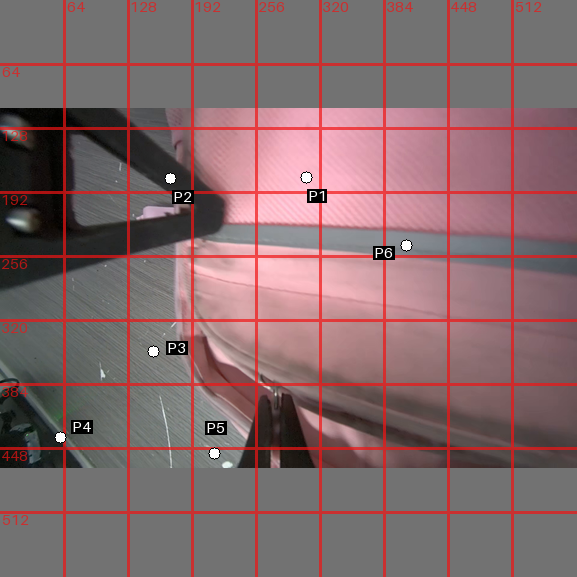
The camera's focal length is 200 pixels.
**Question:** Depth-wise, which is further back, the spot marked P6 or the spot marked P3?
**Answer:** spot marked P3

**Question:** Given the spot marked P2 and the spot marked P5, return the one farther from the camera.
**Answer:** spot marked P5

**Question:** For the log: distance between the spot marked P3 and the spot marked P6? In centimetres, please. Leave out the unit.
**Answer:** 25.5

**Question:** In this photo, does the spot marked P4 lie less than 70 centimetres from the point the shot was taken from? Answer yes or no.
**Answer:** Yes.

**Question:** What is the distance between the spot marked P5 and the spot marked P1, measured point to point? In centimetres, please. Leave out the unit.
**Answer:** 23.5

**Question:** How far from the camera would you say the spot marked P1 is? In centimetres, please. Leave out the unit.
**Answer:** 7.3

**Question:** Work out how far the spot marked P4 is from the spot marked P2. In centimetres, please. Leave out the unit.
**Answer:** 40.4

